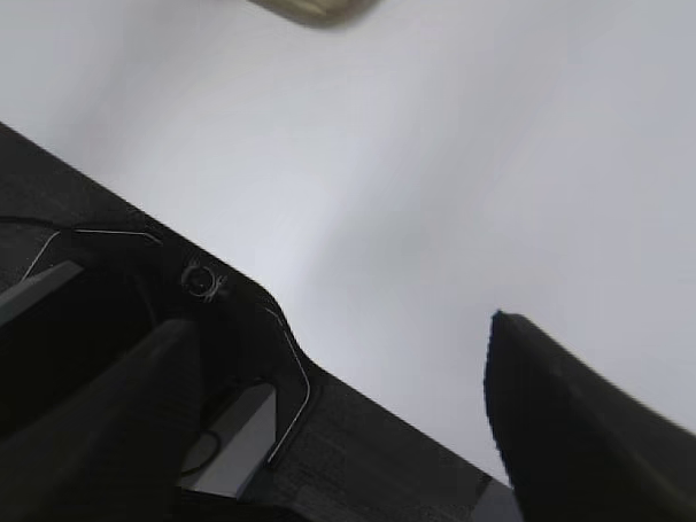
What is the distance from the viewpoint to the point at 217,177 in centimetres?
36.0

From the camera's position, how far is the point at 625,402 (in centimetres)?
8.6

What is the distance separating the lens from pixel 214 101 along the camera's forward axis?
35.8 cm

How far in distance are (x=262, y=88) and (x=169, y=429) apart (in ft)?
0.950

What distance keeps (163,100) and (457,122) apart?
0.187 meters

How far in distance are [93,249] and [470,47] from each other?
0.754 metres

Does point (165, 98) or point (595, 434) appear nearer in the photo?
point (595, 434)

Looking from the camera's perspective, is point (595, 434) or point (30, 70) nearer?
point (595, 434)

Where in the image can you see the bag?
[314, 4]

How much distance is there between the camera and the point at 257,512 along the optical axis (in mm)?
357

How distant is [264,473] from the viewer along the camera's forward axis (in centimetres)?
101.7

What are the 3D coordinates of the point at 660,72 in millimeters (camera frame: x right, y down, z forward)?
(191, -115, 344)

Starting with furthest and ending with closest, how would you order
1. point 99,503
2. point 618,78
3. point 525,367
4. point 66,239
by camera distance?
1. point 66,239
2. point 618,78
3. point 525,367
4. point 99,503

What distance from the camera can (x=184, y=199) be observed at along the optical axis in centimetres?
36.2

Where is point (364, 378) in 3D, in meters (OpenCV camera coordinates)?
(0.011, 0.075, 0.361)

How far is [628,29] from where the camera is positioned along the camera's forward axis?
0.343 metres

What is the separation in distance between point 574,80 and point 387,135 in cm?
11.9

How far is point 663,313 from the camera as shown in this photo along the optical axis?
35.1 centimetres
